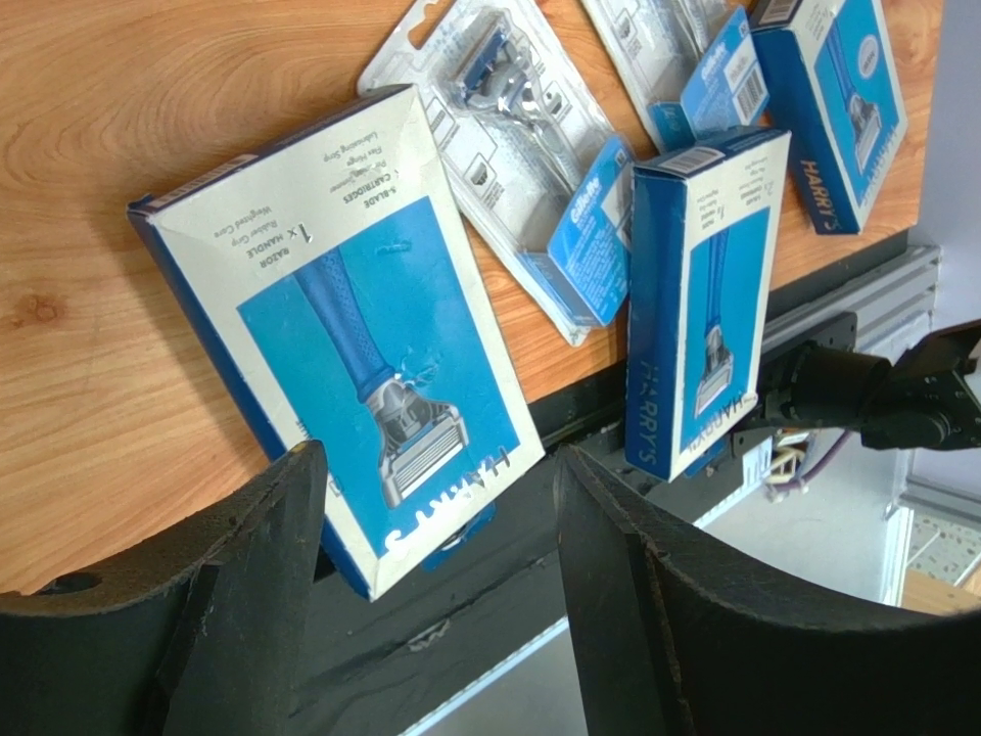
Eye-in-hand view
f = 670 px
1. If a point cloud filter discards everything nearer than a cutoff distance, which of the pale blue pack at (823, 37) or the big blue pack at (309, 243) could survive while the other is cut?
The pale blue pack.
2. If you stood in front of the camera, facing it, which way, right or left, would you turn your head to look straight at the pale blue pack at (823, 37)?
Left.
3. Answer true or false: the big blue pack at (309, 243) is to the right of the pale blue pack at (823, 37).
False.
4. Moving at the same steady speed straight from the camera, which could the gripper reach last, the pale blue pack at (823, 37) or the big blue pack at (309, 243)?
The pale blue pack.
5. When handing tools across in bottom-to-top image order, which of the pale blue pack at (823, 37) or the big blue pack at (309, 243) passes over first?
The big blue pack.
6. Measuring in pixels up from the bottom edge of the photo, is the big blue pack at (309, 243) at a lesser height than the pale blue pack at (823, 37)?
Yes.
